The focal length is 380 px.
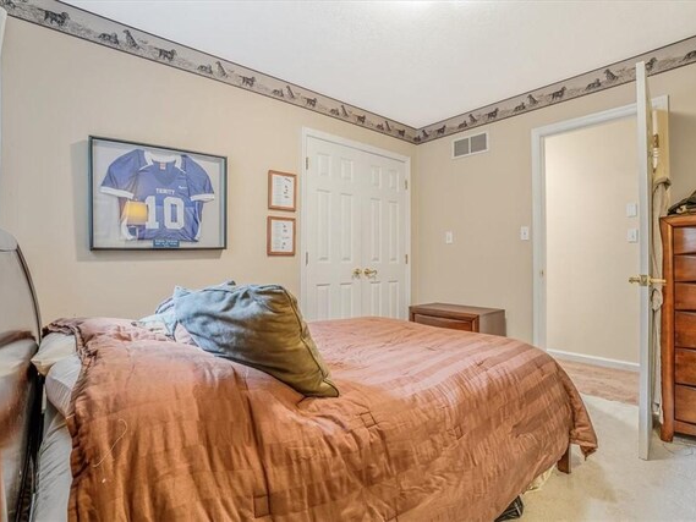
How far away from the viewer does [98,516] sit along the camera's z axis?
2.12 feet

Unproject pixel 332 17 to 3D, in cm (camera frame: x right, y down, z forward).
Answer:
(-9, -143, 223)

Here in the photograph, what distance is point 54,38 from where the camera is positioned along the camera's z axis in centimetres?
215

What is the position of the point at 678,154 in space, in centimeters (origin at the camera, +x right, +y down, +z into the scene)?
(221, -71, 251)

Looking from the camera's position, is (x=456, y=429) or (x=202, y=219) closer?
(x=456, y=429)

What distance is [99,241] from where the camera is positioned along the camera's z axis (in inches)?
88.7

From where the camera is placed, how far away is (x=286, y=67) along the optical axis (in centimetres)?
286

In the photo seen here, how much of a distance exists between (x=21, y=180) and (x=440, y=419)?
2410mm

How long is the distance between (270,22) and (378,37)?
2.21 feet

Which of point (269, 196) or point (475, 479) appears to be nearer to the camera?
point (475, 479)

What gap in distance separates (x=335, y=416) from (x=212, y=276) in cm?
198

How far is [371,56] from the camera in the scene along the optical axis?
2.66 meters

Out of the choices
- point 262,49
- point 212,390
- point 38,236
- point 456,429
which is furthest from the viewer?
point 262,49

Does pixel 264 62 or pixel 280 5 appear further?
pixel 264 62

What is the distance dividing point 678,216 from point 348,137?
2529mm

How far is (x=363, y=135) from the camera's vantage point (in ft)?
12.1

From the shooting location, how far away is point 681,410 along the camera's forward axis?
2146 mm

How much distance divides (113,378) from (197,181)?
81.2 inches

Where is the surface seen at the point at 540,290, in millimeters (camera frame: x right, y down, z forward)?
(1642, 251, 3219)

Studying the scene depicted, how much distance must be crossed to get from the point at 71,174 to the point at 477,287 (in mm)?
3306

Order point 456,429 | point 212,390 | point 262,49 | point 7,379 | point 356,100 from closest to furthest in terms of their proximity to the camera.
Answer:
1. point 7,379
2. point 212,390
3. point 456,429
4. point 262,49
5. point 356,100

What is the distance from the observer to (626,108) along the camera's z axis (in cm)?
274

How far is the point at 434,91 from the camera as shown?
126 inches
